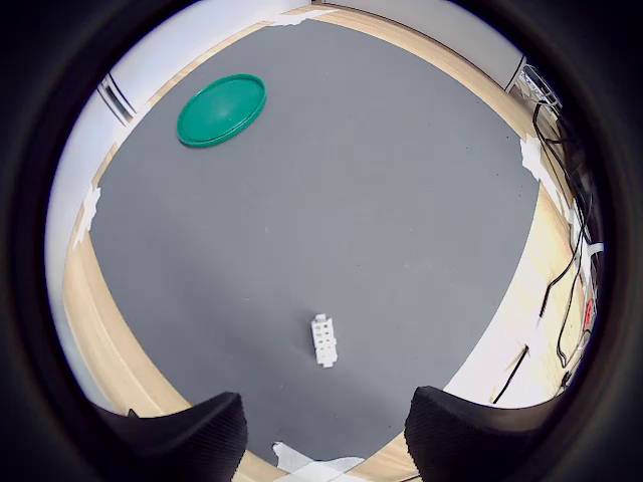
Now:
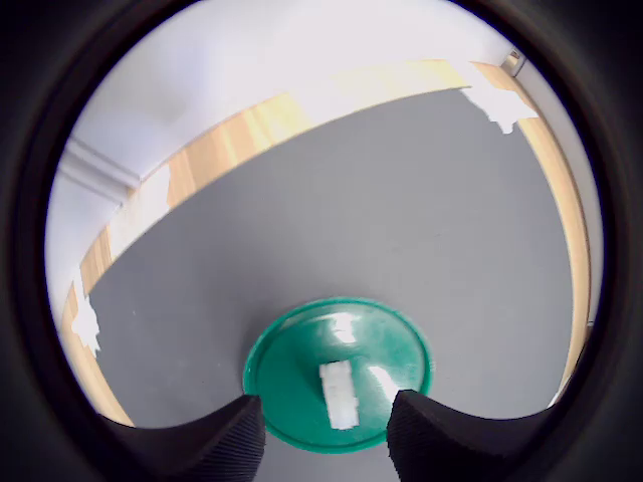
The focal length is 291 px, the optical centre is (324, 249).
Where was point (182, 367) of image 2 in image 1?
[148, 153]
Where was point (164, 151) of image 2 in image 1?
[146, 94]
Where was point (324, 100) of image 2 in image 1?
[205, 54]
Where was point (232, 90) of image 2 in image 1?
[171, 64]
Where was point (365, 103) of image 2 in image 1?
[220, 47]
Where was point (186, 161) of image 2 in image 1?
[156, 94]
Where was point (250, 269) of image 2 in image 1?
[181, 99]
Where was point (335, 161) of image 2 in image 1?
[209, 63]
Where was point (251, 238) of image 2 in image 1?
[182, 92]
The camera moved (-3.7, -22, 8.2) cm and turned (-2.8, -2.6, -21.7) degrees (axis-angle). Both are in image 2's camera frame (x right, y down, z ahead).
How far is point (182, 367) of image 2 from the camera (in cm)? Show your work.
Same point in image 1: (148, 153)
Lens distortion: too large to triangulate
Depth ≈ 11.7 cm
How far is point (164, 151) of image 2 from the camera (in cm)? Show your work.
Same point in image 1: (146, 94)
Lens distortion: too large to triangulate
Depth ≈ 12.0 cm
